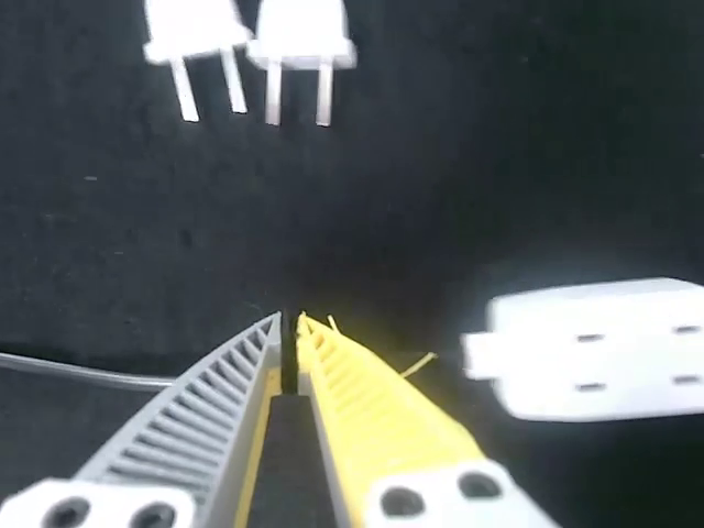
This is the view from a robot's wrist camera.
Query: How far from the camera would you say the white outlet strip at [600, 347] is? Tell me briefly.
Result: About 4.4 inches.
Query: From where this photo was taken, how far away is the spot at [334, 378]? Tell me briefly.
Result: Its depth is about 4.0 inches.
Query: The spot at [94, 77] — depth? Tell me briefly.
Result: Estimated at 5.1 inches.
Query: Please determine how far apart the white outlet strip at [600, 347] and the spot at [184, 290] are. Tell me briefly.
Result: It comes to 4.0 inches.
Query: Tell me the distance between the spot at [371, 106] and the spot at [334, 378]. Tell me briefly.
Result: Best guess: 2.7 inches.
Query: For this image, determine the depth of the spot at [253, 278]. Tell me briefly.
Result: Somewhere near 5.2 inches.
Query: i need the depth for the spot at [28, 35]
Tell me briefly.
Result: The depth is 5.1 inches.
